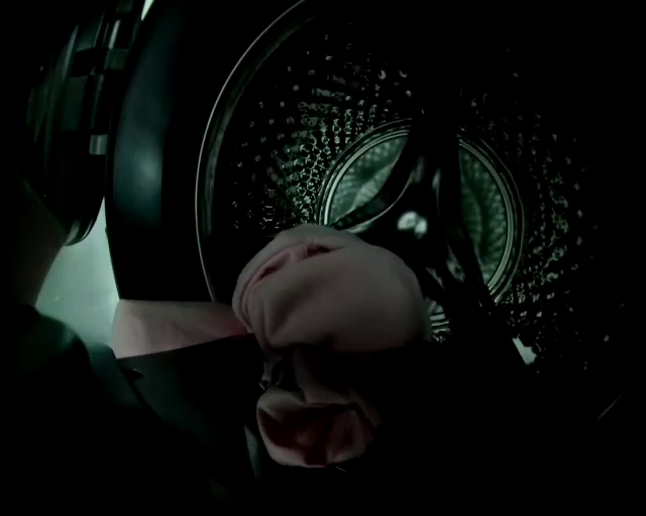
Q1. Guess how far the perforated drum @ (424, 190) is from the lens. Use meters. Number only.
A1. 0.284

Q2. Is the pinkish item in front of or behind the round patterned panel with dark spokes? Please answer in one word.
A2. Front

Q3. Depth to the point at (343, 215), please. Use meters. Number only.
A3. 0.394

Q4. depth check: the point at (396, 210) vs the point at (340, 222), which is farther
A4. point at (340, 222)

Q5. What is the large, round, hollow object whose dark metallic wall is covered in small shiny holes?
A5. It is the drum of a washing machine or dryer.

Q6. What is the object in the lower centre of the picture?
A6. A pale pink piece of fabric

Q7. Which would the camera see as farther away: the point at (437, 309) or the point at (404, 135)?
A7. point at (437, 309)

